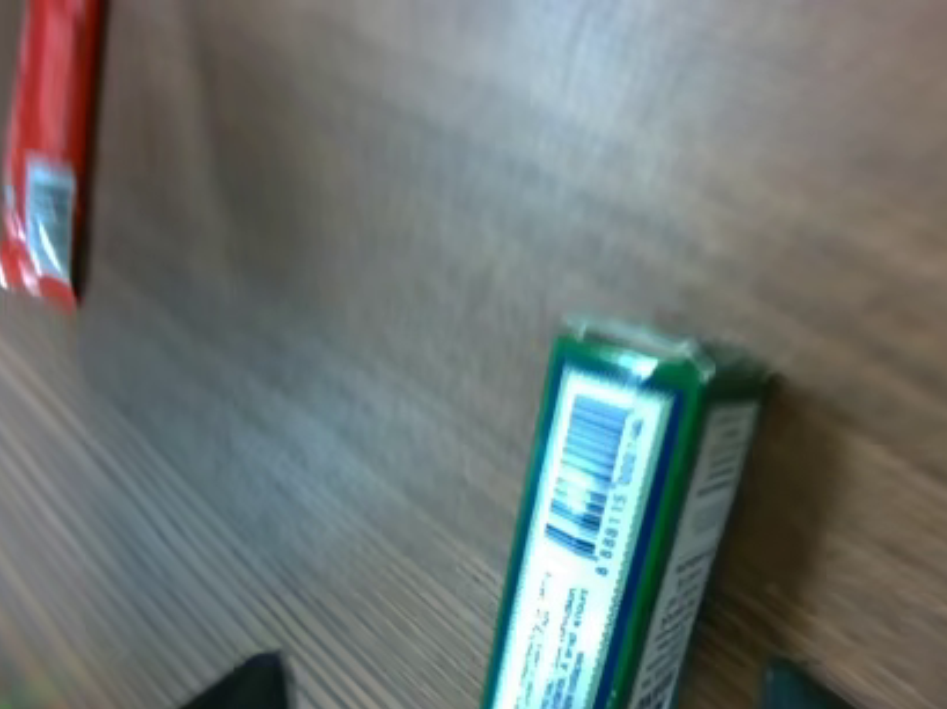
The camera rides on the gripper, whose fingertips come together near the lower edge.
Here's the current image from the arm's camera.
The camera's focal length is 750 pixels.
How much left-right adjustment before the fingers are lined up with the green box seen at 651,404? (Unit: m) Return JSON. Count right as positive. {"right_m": 0.02}
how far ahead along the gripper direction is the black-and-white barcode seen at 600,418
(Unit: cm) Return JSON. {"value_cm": 3}
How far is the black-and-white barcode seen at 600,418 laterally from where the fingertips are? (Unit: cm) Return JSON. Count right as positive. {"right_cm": 1}
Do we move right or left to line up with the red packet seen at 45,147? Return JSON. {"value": "left"}
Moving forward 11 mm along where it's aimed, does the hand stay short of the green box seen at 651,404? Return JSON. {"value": true}
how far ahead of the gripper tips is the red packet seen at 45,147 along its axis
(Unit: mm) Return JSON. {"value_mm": 162}
